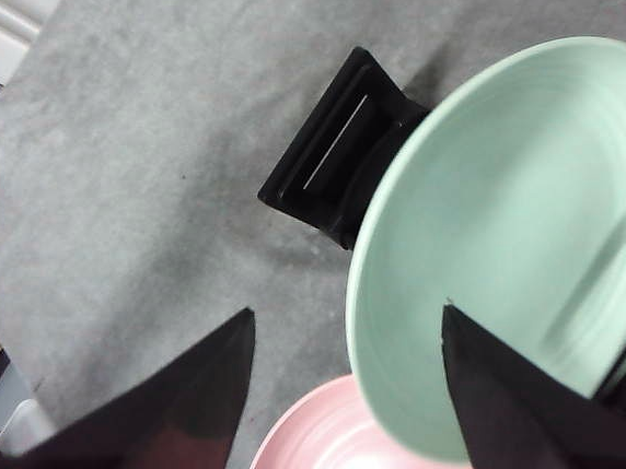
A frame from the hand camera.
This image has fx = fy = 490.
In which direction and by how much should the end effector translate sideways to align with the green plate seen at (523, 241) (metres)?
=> 0.085 m right or so.
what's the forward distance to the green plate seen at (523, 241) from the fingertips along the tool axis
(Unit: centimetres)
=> 11.2 cm in the pointing direction.
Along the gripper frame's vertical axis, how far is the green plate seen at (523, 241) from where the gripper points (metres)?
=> Shift 0.030 m down.
